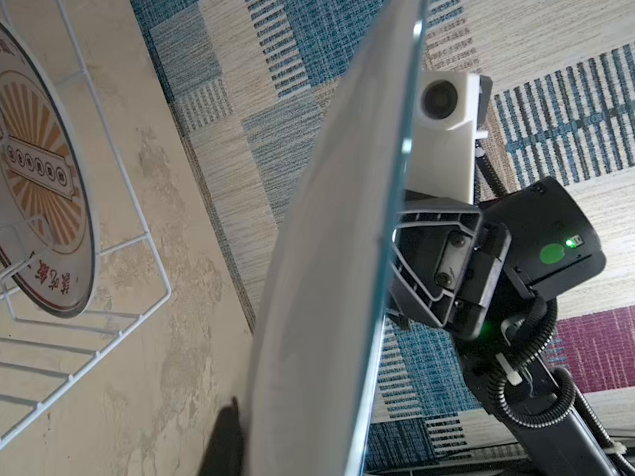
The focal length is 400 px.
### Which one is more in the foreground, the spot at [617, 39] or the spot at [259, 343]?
The spot at [259, 343]

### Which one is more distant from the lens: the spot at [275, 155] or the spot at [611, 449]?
The spot at [275, 155]

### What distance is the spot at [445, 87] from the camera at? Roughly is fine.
Roughly 25 cm

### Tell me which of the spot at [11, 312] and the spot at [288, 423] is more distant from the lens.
The spot at [11, 312]

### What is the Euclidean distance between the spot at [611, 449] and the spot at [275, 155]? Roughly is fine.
Roughly 56 cm

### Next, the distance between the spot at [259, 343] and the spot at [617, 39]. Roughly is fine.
Roughly 73 cm

